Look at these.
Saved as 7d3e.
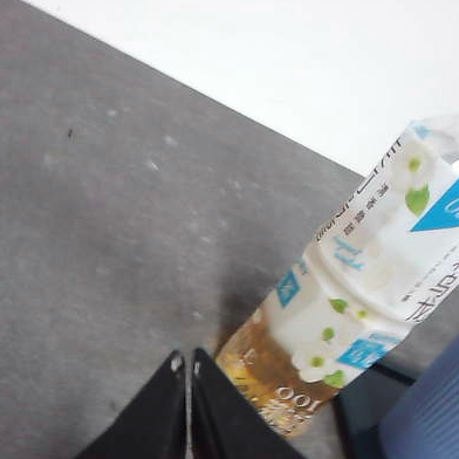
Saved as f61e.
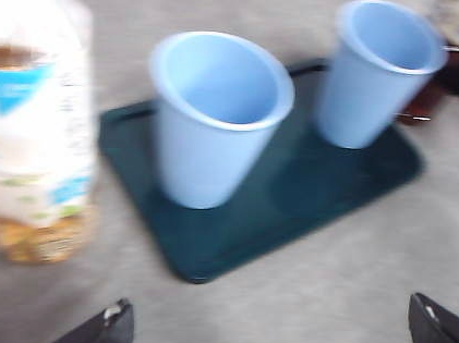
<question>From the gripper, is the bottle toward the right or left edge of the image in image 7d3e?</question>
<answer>Right.</answer>
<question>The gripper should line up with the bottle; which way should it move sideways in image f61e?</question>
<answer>Left.</answer>
